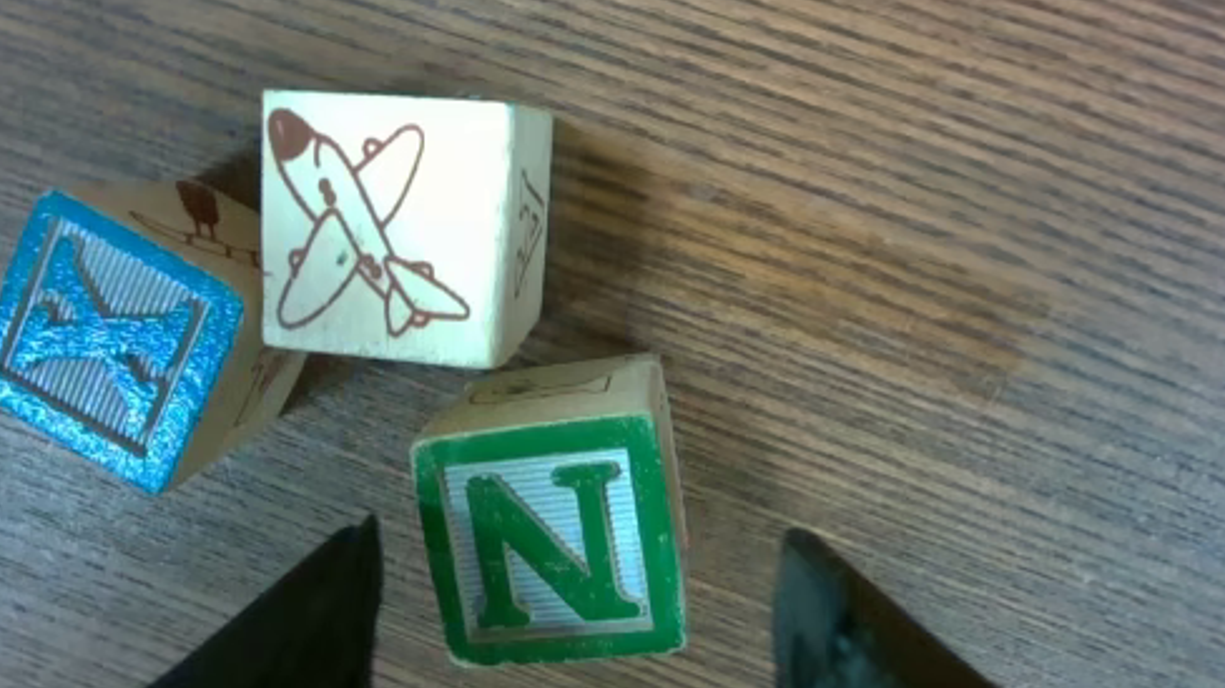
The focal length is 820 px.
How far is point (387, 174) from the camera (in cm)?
9.1
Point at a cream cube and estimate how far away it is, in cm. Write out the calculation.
Position in the image: (402, 179)
Opposite edges: (394, 358), (409, 100)
Span in pixels = sqrt((409 - 394)^2 + (358 - 100)^2) = 258 px
True span ≈ 2.9 cm
Distance from the camera = focal length * true span / span in pixels = 820 * 2.9 / 258 = 9.2 cm
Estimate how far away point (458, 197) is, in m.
0.090
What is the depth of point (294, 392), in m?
0.130
